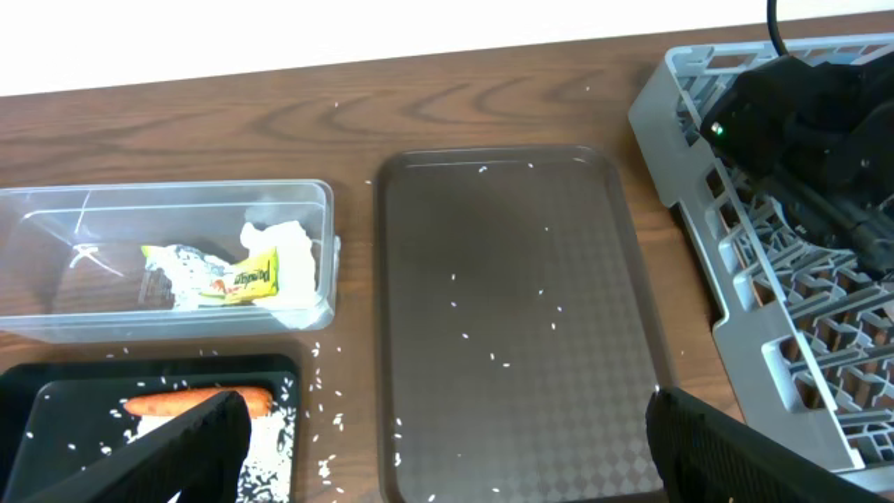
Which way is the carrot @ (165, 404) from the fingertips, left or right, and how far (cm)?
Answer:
left: 26.5
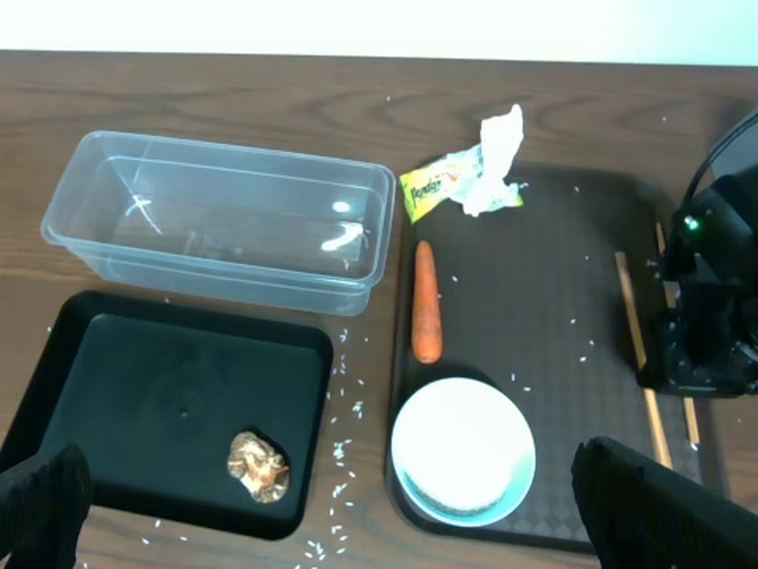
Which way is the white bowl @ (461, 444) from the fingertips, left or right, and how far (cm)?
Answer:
right: 11.4
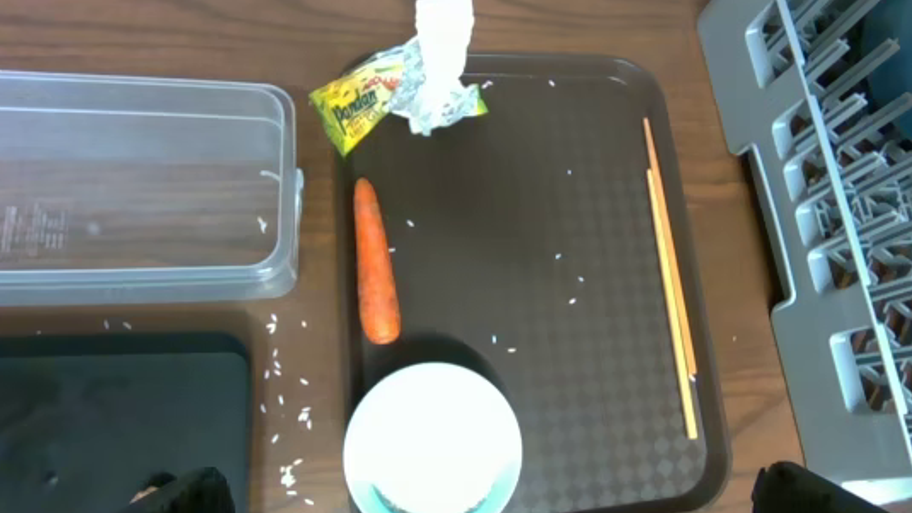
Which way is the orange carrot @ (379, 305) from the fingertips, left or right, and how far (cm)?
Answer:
left: 8.5
